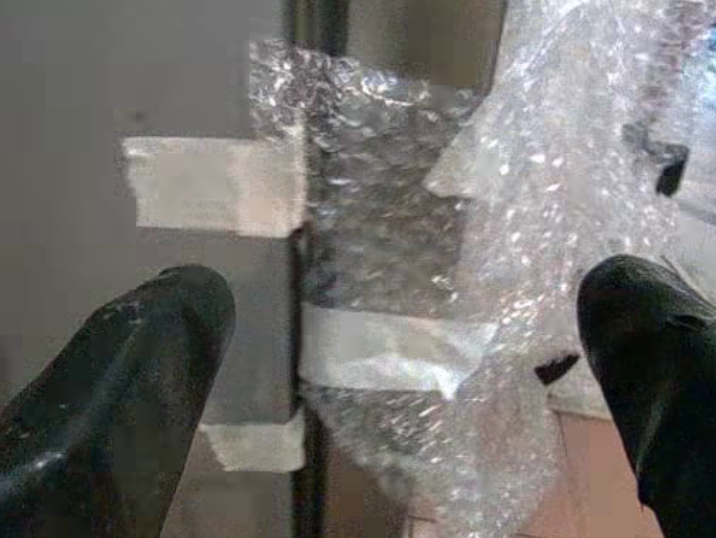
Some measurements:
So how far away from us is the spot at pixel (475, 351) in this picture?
The spot at pixel (475, 351) sits about 22.7 cm away.
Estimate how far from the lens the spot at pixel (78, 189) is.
The spot at pixel (78, 189) sits about 22.3 cm away.
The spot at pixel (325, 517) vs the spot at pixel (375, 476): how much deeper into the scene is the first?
7.9 cm.
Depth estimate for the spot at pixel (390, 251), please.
Close to 21.4 cm.
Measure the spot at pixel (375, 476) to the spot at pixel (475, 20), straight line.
Approximately 19.4 cm.
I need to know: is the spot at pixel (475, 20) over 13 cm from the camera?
Yes.
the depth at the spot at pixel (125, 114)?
20.2 cm or so.
